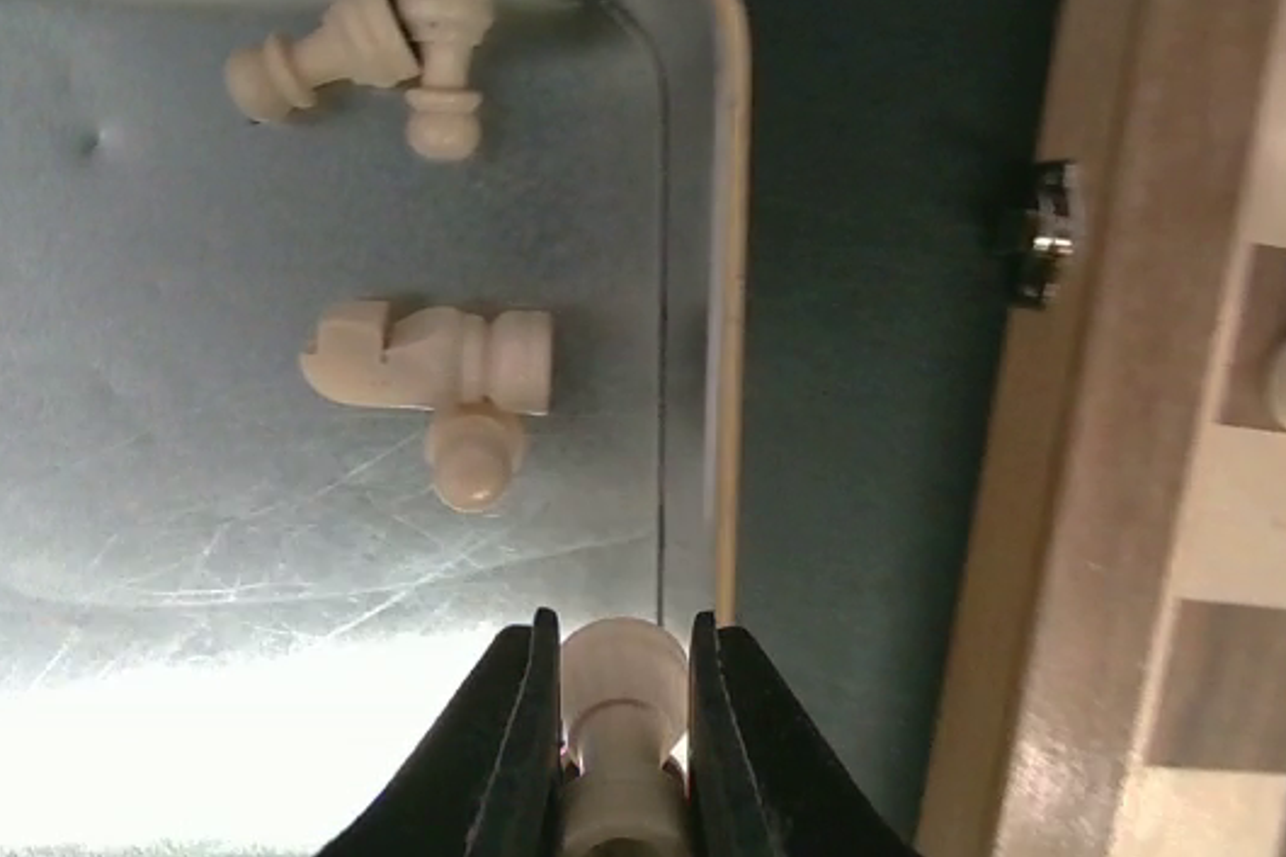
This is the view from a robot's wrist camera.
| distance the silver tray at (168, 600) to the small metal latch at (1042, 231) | 16 cm |
